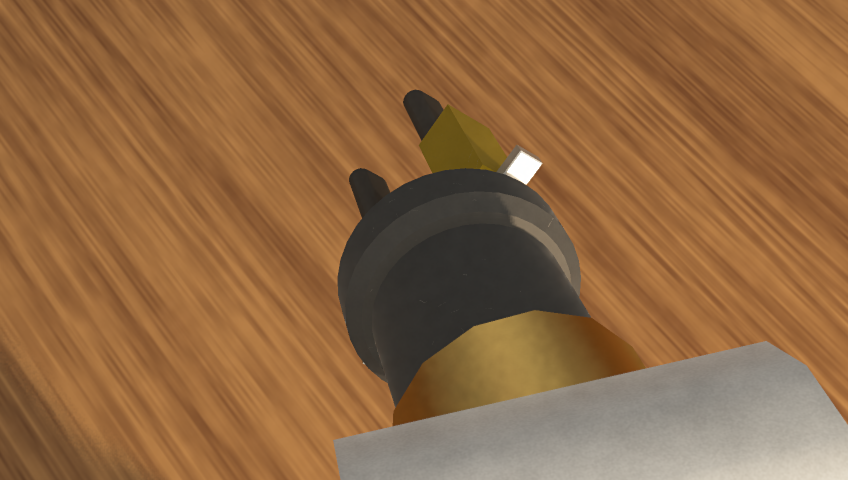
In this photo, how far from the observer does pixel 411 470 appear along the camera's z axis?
10.90 inches

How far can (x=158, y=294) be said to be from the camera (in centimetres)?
78.2

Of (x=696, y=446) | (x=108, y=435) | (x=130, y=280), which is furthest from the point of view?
(x=130, y=280)

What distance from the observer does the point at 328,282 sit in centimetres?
78.4

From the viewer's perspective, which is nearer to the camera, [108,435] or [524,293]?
[524,293]

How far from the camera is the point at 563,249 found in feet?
1.37

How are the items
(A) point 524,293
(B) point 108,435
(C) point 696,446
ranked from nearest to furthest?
(C) point 696,446, (A) point 524,293, (B) point 108,435

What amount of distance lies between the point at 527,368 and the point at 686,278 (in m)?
0.48

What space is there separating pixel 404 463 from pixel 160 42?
657mm

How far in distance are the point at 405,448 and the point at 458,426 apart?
0.01m

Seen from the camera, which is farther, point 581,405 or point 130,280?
point 130,280

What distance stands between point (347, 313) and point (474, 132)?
0.10 metres

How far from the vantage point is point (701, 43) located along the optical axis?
0.87m

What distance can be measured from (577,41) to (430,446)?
0.63 meters

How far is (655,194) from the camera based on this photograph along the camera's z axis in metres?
0.81

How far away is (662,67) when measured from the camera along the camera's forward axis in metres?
0.86

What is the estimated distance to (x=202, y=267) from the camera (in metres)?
0.79

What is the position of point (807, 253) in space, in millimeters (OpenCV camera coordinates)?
(249, 9, 789)

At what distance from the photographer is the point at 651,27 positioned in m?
0.88

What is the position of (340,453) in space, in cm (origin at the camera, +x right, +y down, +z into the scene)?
(-2.0, 5.1, 29.1)

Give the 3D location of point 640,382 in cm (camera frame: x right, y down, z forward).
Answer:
(5.3, 3.5, 30.0)

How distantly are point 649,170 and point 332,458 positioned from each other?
28.8 cm
